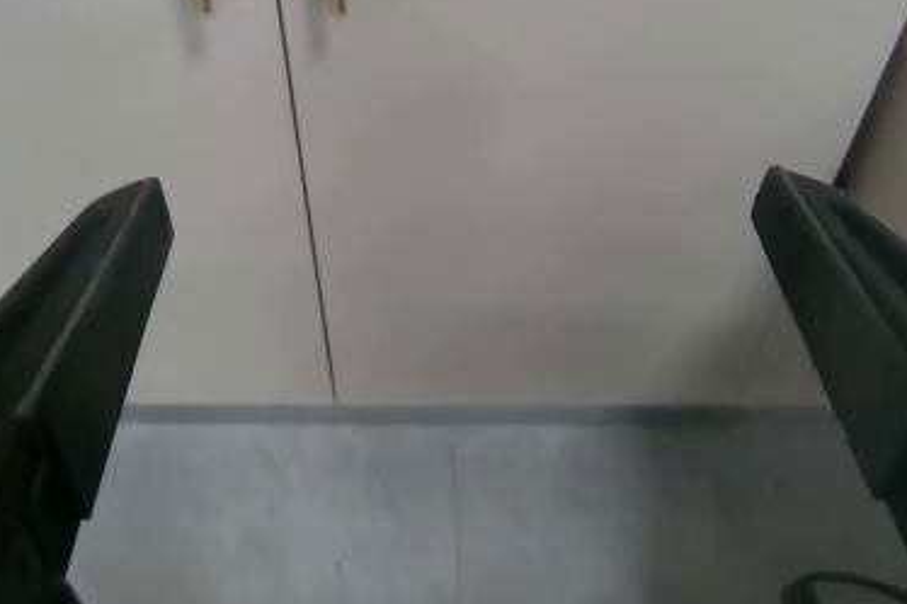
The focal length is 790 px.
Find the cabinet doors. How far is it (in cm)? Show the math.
Location: (556, 78)
Edge pixels: (304, 95), (866, 95)
Span in pixels = 866 - 304 = 562 px
Real span ~ 40.1 cm
Distance = focal length * real span / span in pixels = 790 * 40.1 / 562 = 56.4 cm
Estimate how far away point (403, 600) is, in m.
0.811
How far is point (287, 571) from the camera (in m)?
0.836
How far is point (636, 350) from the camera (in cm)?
76.9
